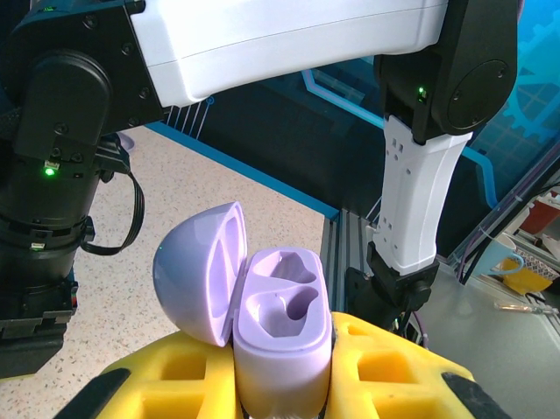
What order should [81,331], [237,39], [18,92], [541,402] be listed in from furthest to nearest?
[541,402] → [81,331] → [237,39] → [18,92]

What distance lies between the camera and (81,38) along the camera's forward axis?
15.2 cm

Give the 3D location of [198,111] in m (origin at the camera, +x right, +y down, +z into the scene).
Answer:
(-0.177, -0.213, 0.740)

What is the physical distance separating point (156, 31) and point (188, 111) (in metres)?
0.611

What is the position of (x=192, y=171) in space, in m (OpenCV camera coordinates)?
(-0.166, -0.073, 0.646)

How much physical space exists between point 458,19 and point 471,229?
2.173 feet

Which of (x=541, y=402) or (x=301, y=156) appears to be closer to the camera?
(x=541, y=402)

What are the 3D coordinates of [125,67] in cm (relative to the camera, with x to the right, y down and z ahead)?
(-7.4, -6.9, 16.3)

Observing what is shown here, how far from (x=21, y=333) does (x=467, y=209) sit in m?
0.780

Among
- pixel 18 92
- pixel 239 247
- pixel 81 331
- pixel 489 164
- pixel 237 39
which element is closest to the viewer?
pixel 239 247

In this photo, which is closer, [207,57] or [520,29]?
[207,57]

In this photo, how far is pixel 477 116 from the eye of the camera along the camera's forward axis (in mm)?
255

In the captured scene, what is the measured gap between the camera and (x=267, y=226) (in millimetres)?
606

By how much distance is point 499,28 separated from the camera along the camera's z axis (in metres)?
0.211

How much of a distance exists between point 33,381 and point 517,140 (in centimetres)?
81.3

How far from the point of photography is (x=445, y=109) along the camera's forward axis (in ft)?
0.796

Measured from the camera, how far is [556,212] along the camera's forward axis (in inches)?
44.52

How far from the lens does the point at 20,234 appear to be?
8.10 inches

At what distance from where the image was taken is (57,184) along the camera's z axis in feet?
0.642

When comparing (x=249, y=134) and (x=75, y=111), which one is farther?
(x=249, y=134)

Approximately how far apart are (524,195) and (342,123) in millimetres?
388

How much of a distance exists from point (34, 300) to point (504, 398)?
621mm

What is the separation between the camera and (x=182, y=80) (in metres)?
0.178
